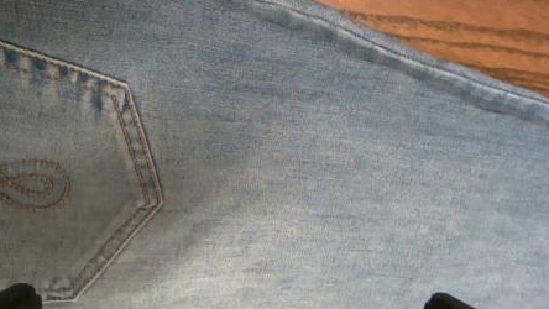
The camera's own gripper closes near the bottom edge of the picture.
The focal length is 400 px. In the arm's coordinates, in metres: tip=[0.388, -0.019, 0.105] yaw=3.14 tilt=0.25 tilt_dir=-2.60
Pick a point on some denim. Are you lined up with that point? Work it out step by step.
Denim: at (140, 140)
Where the gripper would land: (182, 161)
Offset right in the image ~ -0.020 m
Offset up in the image ~ 0.012 m
Image right, in the arm's axes = (cos(yaw), sin(yaw)) = (cos(3.14), sin(3.14)) = (-1.000, 0.002)
Image up, in the arm's axes = (-sin(yaw), cos(yaw)) = (-0.002, -1.000)
Move = offset right * image right + offset up * image up = -0.020 * (-1.000, 0.002) + 0.012 * (-0.002, -1.000) = (0.020, -0.012) m
New position = tip + move = (0.388, -0.019) + (0.020, -0.012) = (0.408, -0.031) m
Distance to move = sqrt(0.020**2 + (-0.012)**2) = 0.023 m
Lined up (within 0.02 m)? 0.023 >= 0.02, so no
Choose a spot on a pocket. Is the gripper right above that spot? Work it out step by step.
Pocket: at (0, 189)
Where the gripper would land: (182, 161)
Offset right in the image ~ -0.086 m
Offset up in the image ~ -0.009 m
Image right, in the arm's axes = (cos(yaw), sin(yaw)) = (cos(3.14), sin(3.14)) = (-1.000, 0.002)
Image up, in the arm's axes = (-sin(yaw), cos(yaw)) = (-0.002, -1.000)
Move = offset right * image right + offset up * image up = -0.086 * (-1.000, 0.002) + (-0.009) * (-0.002, -1.000) = (0.086, 0.009) m
New position = tip + move = (0.388, -0.019) + (0.086, 0.009) = (0.474, -0.010) m
Distance to move = sqrt(0.086**2 + 0.009**2) = 0.086 m
Lined up (within 0.02 m)? 0.086 >= 0.02, so no
